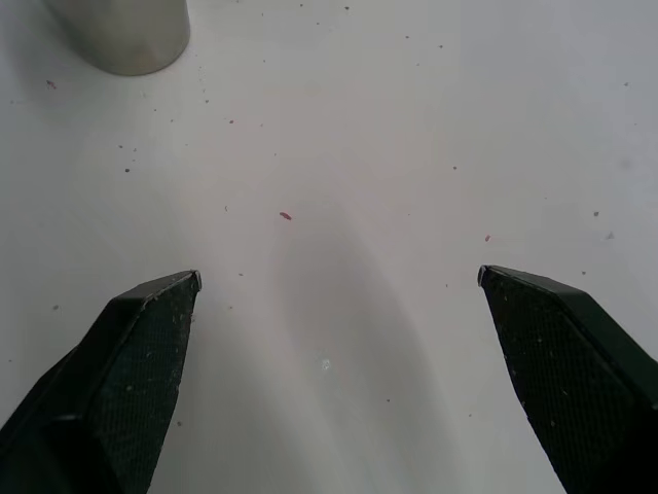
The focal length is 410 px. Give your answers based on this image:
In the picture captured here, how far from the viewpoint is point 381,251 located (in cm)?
15.1

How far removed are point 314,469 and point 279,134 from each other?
0.122 metres

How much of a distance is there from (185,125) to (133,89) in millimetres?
27

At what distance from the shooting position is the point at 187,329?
0.096 meters

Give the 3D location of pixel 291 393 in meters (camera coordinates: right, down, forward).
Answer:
(-0.011, 0.049, 0.134)

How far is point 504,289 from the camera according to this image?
91 mm

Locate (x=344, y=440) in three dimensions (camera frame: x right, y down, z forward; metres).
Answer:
(0.007, 0.064, 0.131)

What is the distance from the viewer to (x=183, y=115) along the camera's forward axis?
0.527 ft

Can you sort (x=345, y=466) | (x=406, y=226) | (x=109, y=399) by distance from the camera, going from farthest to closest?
(x=406, y=226), (x=345, y=466), (x=109, y=399)

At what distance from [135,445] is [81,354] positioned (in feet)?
0.058

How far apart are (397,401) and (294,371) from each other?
0.118 ft

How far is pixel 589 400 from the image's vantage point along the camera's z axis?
0.064m

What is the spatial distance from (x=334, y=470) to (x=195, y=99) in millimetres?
146

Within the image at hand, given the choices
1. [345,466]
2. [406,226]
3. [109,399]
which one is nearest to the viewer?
[109,399]

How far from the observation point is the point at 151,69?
16.4cm

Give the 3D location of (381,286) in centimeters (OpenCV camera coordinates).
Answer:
(2.1, 1.5, 14.7)

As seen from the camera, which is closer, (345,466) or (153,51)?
(345,466)

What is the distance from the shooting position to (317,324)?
141mm

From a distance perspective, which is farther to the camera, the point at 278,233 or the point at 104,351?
the point at 278,233

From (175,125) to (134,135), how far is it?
1.6cm

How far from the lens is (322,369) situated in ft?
0.450

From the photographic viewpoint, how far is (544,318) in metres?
0.075

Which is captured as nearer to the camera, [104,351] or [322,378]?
[104,351]
